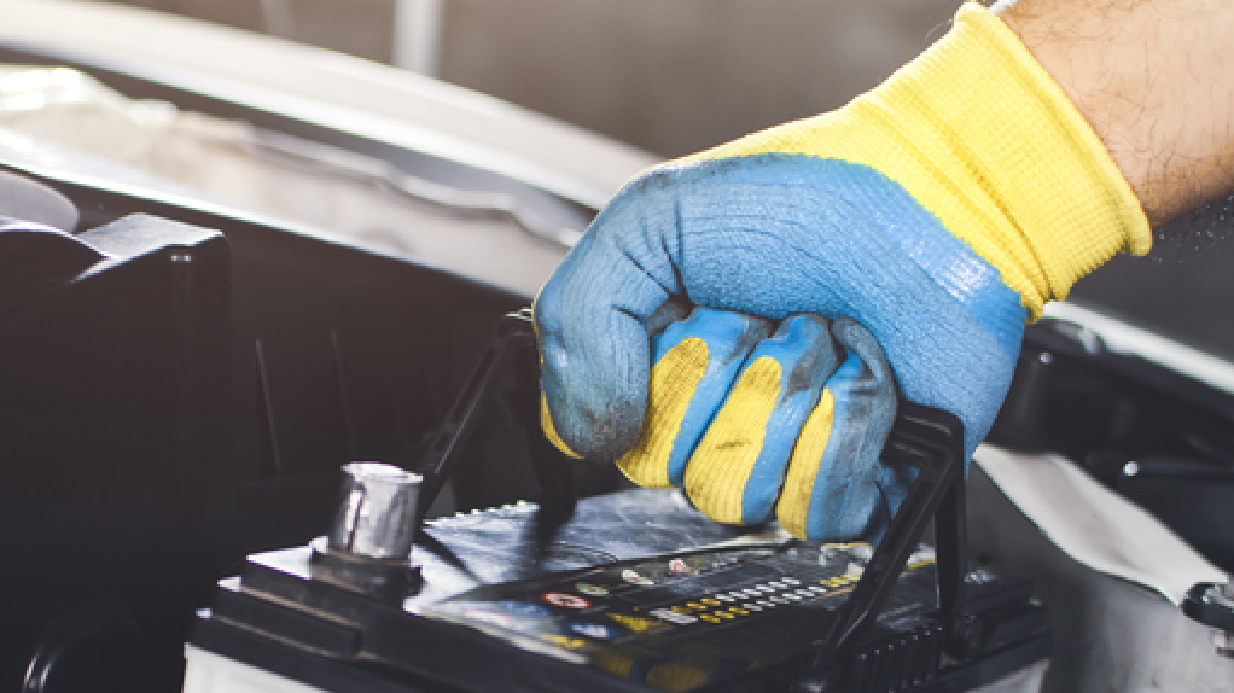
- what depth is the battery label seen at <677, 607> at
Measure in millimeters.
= 699
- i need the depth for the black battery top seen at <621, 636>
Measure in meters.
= 0.66
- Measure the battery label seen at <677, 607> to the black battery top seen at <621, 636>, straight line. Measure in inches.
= 2
